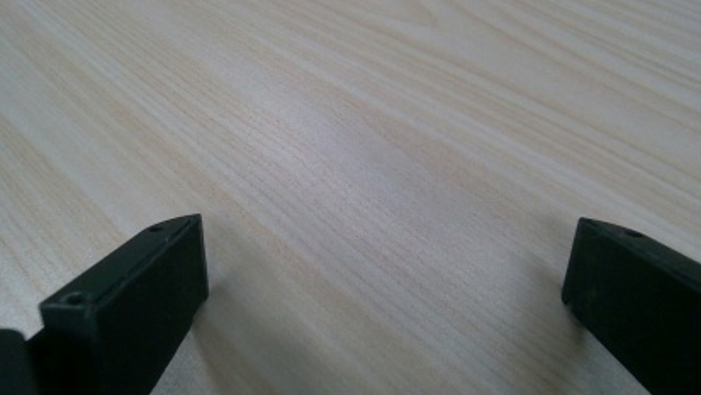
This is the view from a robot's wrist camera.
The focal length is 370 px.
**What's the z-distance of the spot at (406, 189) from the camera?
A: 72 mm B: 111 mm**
B: 111 mm

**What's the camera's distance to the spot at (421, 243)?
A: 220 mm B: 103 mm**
B: 103 mm

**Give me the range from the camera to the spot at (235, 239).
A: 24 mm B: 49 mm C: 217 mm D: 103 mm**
D: 103 mm

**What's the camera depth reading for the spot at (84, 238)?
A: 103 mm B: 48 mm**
A: 103 mm

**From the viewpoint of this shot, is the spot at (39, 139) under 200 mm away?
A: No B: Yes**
B: Yes

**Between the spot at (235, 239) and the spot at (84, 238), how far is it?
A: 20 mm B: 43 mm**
B: 43 mm

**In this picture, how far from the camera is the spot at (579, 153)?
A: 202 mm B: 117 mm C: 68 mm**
B: 117 mm

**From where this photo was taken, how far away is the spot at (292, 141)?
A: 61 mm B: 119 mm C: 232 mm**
B: 119 mm

